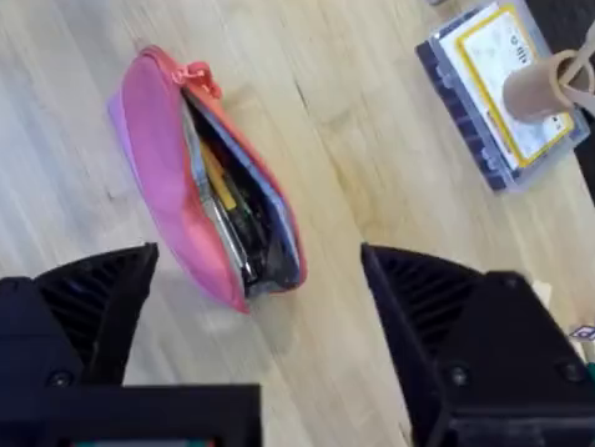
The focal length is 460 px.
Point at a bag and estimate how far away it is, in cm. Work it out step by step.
Position in the image: (231, 179)
Opposite edges: (132, 63), (268, 291)
Span in the image = √((268 − 132)² + (291 − 63)²) = 265 px
Real span ≈ 22.2 cm
Depth = focal length × real span / span in the image = 460 × 22.2 / 265 = 38.5 cm
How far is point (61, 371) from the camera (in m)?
0.110
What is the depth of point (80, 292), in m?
0.148
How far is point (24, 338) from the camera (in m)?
0.120
